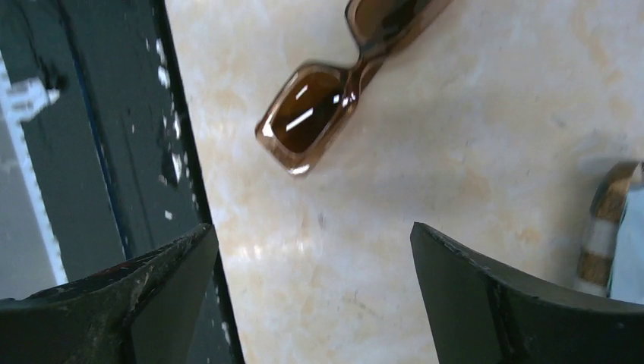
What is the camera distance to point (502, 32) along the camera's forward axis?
0.189 meters

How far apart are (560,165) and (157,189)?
265 mm

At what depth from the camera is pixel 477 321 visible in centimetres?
8.8

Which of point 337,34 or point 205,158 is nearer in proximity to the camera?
point 337,34

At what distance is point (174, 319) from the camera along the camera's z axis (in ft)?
0.340

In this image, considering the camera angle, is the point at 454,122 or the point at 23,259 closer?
the point at 454,122

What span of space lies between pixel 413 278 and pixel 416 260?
90mm

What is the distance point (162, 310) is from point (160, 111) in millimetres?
165

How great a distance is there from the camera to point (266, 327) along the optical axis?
0.798 ft

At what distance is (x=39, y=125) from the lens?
0.747ft

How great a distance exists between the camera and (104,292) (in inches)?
2.83

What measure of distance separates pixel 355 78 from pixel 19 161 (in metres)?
0.246

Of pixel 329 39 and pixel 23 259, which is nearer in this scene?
pixel 329 39

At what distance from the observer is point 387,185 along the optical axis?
0.214 metres

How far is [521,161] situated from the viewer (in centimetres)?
20.1

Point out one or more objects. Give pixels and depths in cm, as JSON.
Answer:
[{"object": "black rail", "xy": [99, 114], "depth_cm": 22.4}]

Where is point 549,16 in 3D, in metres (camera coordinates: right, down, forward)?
(0.130, -0.096, 0.185)

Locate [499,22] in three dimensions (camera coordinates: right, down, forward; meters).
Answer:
(0.103, -0.094, 0.189)
